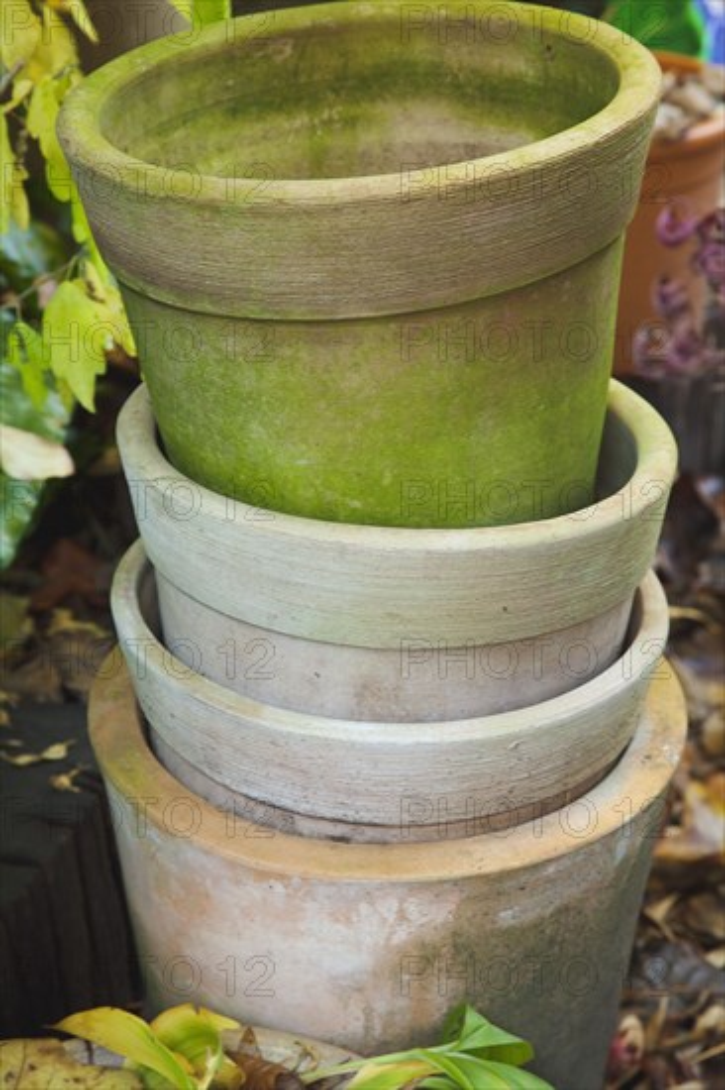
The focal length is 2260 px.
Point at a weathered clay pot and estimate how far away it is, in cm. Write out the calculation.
Location: (401, 589)
Endpoints: (159, 593), (642, 577)
Size in pixels = sqrt((642 - 159)^2 + (593 - 577)^2) = 483 px
Physical size ≈ 21.4 cm
Depth = focal length * physical size / size in pixels = 2260 * 21.4 / 483 = 100.1 cm
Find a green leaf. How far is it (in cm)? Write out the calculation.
Location: (76, 339)
Endpoints: (70, 280), (90, 411)
Size in pixels = sqrt((90 - 70)^2 + (411 - 280)^2) = 133 px
Physical size ≈ 6.3 cm
Depth = focal length * physical size / size in pixels = 2260 * 6.3 / 133 = 107.1 cm
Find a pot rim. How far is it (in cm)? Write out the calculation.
Location: (387, 859)
Endpoints: (107, 781), (660, 799)
Size in pixels = sqrt((660 - 107)^2 + (799 - 781)^2) = 553 px
Physical size ≈ 25.6 cm
Depth = focal length * physical size / size in pixels = 2260 * 25.6 / 553 = 104.6 cm
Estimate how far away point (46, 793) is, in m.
1.205
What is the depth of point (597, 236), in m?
0.958
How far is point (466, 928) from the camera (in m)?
1.041
